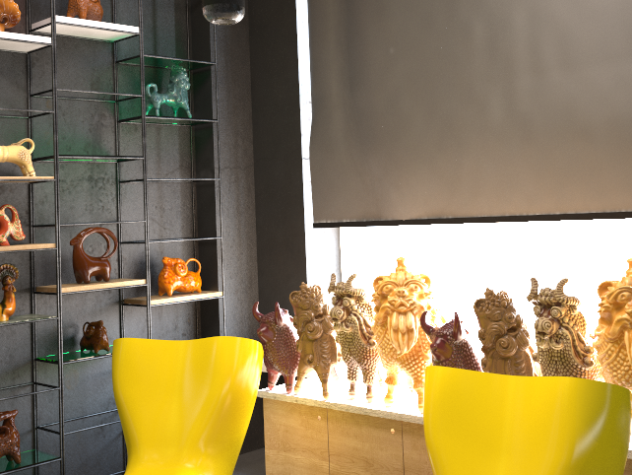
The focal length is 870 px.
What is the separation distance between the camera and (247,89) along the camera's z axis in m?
5.34

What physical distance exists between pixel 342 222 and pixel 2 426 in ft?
6.36

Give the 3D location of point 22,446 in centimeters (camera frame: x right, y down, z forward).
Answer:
(-145, 103, 459)

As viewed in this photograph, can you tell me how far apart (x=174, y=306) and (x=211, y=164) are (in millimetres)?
853

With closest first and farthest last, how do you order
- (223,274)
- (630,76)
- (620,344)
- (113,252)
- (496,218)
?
1. (620,344)
2. (630,76)
3. (496,218)
4. (113,252)
5. (223,274)

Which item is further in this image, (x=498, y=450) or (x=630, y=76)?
(x=630, y=76)

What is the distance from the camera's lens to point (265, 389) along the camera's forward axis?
442cm

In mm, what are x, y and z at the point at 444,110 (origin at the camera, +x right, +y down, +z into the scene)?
(638, -628, 4270)

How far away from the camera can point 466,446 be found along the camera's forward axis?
2.64 meters

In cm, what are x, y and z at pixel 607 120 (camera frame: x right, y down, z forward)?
(125, -50, 363)

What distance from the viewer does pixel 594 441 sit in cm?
239

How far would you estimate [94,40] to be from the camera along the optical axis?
4.84 m

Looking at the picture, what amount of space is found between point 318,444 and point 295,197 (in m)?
1.52

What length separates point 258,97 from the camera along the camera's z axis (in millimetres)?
5307

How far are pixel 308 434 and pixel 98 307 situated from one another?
1.42 m

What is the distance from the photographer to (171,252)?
518 cm

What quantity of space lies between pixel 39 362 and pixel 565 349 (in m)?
2.74

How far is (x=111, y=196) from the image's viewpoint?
4.92m

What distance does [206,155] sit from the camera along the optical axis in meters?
5.21

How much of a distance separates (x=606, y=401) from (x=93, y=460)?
10.5 ft

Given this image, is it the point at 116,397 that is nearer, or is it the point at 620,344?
the point at 620,344

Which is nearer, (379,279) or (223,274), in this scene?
(379,279)

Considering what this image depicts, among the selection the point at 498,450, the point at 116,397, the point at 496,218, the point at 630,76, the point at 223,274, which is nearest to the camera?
the point at 498,450
